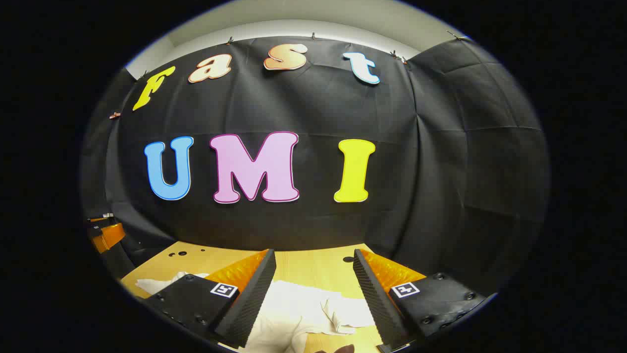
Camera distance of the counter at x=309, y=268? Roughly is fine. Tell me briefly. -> 572 mm or so.
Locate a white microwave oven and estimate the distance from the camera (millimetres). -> I can't answer that: there isn't a white microwave oven in the photo.
